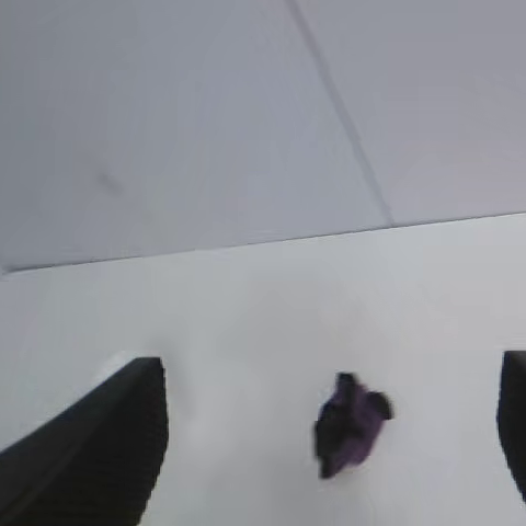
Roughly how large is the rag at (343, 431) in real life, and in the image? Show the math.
Real size ≈ 10.6 cm
Edge pixels: (319, 472), (369, 389)
Size in pixels = sqrt((369 - 319)^2 + (472 - 389)^2) = 97 px
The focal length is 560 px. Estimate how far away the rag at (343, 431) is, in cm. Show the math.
Distance from the camera = focal length * real size / size in pixels = 560 * 10.6 / 97 = 61.2 cm
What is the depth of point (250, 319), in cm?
80.3
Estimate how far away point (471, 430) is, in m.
0.58
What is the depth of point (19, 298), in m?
1.02
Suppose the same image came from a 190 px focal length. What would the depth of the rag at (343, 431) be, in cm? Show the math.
Distance from the camera = focal length * real size / size in pixels = 190 * 10.6 / 97 = 20.8 cm
